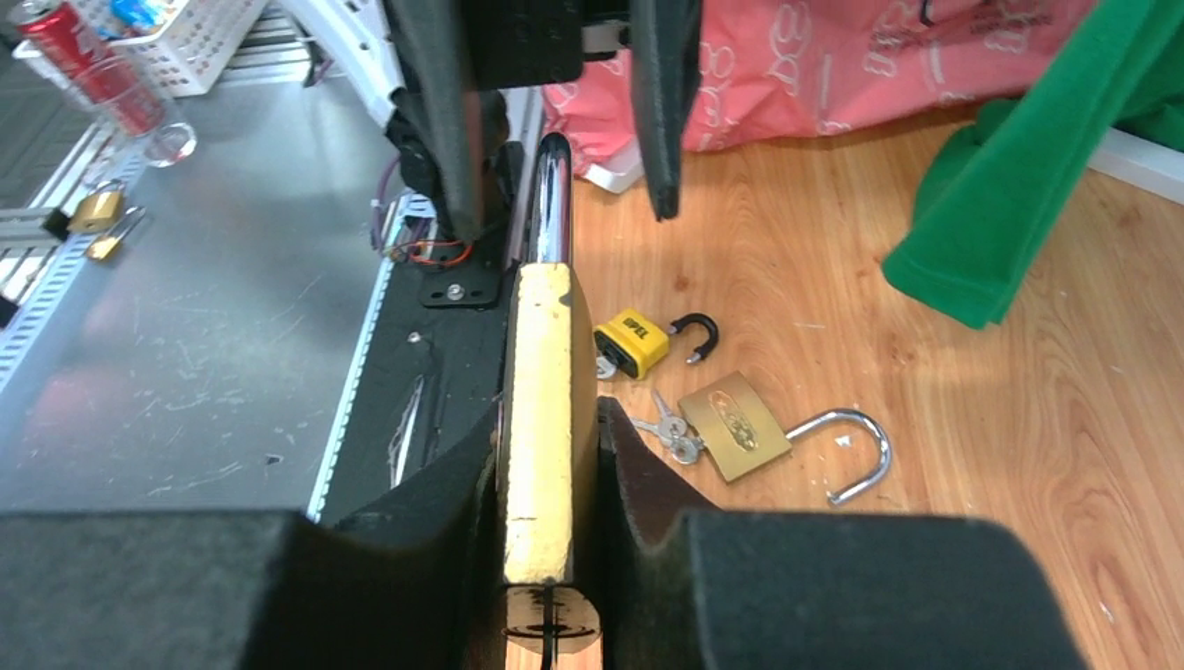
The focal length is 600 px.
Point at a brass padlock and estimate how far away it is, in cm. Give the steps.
Location: (101, 208)
Edge pixels: (78, 232), (123, 187)
Size in the image = sqrt((123 - 78)^2 + (232 - 187)^2) = 64 px
Actual size ≈ 6.5 cm
Distance = focal length * actual size / size in the image = 600 * 6.5 / 64 = 60.9 cm
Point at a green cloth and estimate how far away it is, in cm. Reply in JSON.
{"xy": [1008, 164], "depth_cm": 24.8}
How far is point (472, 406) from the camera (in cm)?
46.1
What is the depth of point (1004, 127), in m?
0.25
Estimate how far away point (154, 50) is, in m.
0.69
